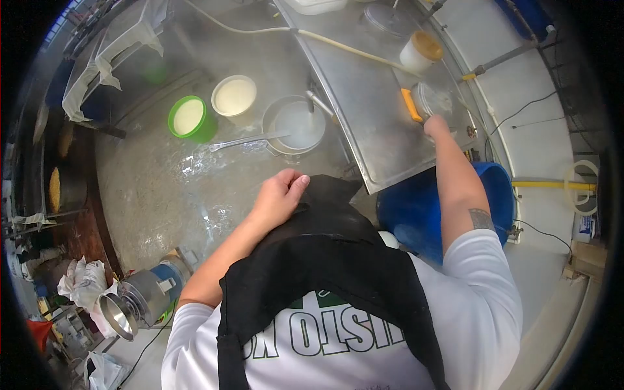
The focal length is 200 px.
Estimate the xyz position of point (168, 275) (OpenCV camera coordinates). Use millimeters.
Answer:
(-932, 511, 1032)

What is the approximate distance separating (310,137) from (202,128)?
0.847 m

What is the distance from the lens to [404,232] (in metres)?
1.028

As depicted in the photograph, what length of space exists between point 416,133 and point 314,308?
28.74 inches

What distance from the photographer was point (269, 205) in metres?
0.351

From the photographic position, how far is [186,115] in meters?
0.996

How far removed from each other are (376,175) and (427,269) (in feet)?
1.634

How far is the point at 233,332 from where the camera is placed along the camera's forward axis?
15.1 centimetres

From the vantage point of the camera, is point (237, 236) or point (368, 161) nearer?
point (237, 236)

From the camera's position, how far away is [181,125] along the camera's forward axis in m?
1.009

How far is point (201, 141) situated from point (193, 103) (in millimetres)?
372

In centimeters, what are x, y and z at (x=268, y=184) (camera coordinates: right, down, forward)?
(-7.2, -2.6, 36.6)

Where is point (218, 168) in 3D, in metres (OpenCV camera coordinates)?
(-0.642, -0.222, 1.341)

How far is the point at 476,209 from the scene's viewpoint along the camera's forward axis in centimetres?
23.8

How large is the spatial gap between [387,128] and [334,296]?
631 mm

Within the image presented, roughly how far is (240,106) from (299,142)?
0.428 m

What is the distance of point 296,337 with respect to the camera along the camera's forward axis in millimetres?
149

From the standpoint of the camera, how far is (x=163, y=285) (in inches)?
35.66

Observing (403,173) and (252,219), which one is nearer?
(252,219)

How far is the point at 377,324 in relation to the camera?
0.484ft
